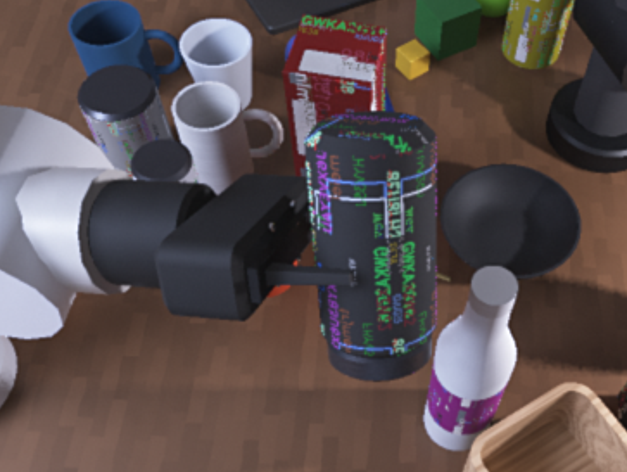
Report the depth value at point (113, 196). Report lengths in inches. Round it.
roughly 17 in
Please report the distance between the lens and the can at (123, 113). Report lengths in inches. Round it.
roughly 29 in
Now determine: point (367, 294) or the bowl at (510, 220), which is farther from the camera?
the bowl at (510, 220)
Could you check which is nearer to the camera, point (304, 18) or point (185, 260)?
point (185, 260)
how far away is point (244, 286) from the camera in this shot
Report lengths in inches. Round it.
roughly 15 in
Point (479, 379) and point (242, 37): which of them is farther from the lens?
point (242, 37)
